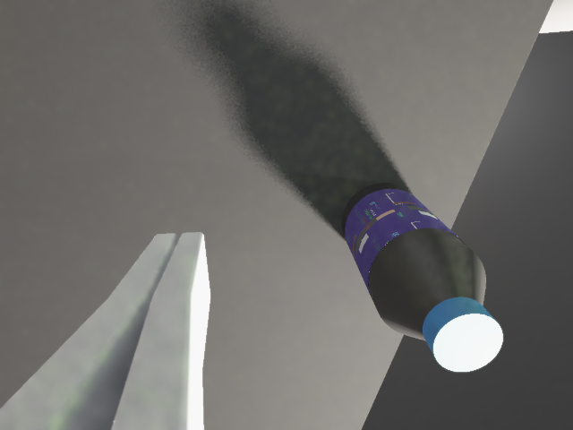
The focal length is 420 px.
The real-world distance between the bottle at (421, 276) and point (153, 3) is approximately 22 cm.
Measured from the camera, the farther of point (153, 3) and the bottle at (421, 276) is point (153, 3).
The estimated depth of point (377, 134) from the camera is 29 cm.
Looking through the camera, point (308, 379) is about 36 cm away.
